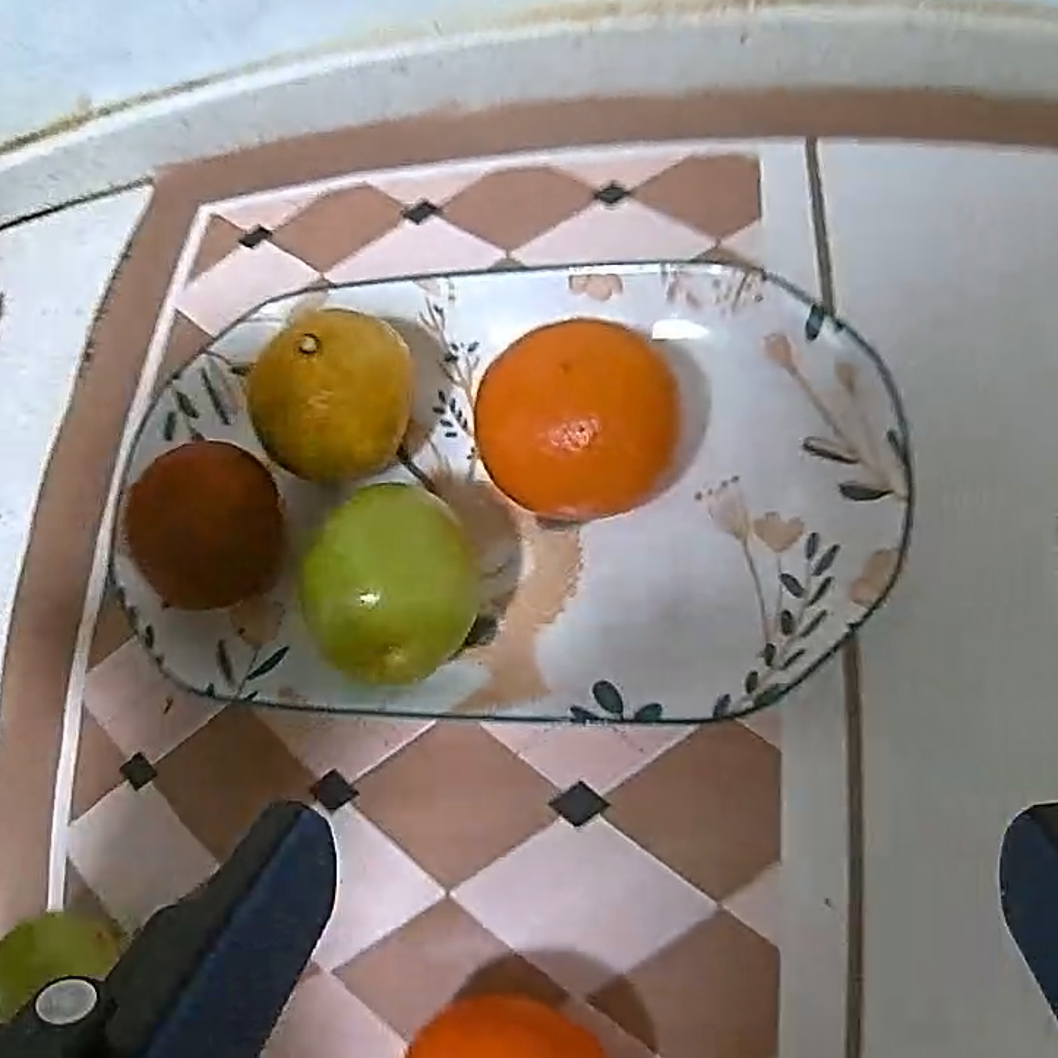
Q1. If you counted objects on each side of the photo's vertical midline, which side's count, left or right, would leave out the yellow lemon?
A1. right

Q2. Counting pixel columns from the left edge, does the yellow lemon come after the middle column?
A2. no

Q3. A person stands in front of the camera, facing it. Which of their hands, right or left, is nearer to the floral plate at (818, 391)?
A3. left

